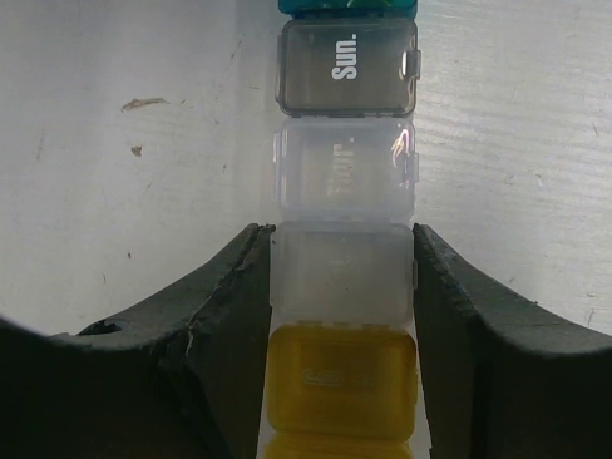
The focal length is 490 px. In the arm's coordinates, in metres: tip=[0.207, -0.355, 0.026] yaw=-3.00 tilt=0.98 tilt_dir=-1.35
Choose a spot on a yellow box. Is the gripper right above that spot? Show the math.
Yellow box: pixel (339, 380)
Spot straight below the gripper: (344, 237)
Offset right in the image ≈ 0.001 m
Offset up in the image ≈ -0.037 m
Image right, in the arm's axes = (cos(yaw), sin(yaw)) = (cos(-3.00), sin(-3.00)) = (-0.990, -0.141)
Image up, in the arm's axes = (-sin(yaw), cos(yaw)) = (0.141, -0.990)
Move = offset right × image right + offset up × image up = 0.001 × (-0.990, -0.141) + (-0.037) × (0.141, -0.990) = (-0.006, 0.036) m
New position = tip + move = (0.207, -0.355) + (-0.006, 0.036) = (0.201, -0.319) m
Distance to move = √((-0.006)² + 0.036²) = 0.036 m
Lined up (within 0.02 m)? 0.036 ≥ 0.02, so no
